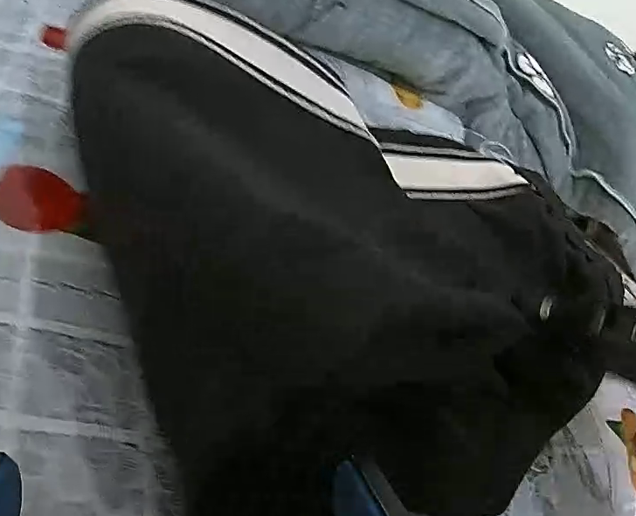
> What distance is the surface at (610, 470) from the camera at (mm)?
Roughly 290 millimetres
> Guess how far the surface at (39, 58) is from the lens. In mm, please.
Roughly 330 millimetres
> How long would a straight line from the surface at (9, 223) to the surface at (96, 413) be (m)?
Roughly 0.096 metres
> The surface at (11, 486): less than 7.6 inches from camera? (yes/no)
Yes
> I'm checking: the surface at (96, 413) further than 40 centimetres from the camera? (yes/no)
No
